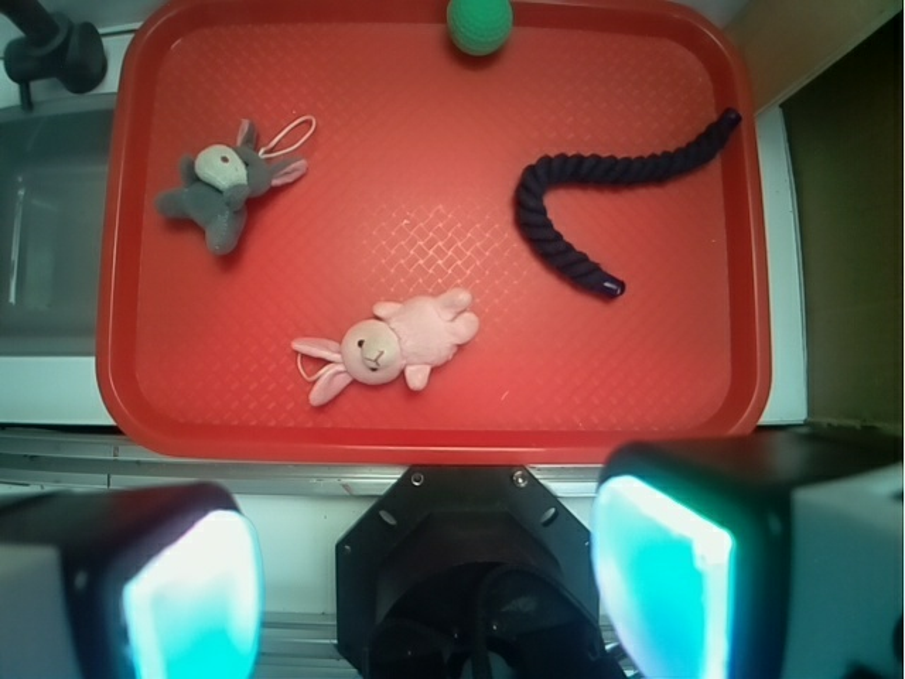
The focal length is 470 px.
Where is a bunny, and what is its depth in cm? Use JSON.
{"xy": [413, 335], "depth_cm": 25.8}
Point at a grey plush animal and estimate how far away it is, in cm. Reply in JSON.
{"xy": [228, 176], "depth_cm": 25.0}
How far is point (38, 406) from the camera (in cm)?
28.0
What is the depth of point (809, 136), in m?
0.286
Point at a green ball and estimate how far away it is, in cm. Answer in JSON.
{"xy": [478, 24], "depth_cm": 27.0}
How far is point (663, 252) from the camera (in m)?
0.295
